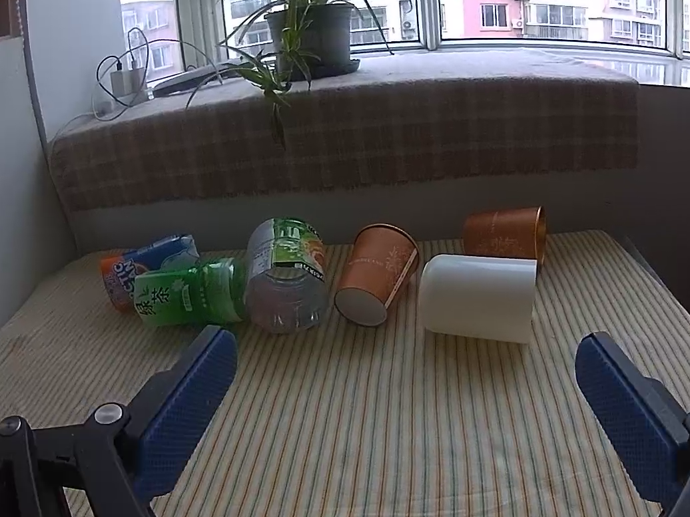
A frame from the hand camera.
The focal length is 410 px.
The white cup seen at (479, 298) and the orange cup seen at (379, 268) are 0.102 meters apart.
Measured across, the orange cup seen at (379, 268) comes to 0.058 meters.
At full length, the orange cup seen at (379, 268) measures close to 0.104 meters.
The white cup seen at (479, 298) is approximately 0.095 meters in width.
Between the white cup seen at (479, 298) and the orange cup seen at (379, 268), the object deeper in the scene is the orange cup.
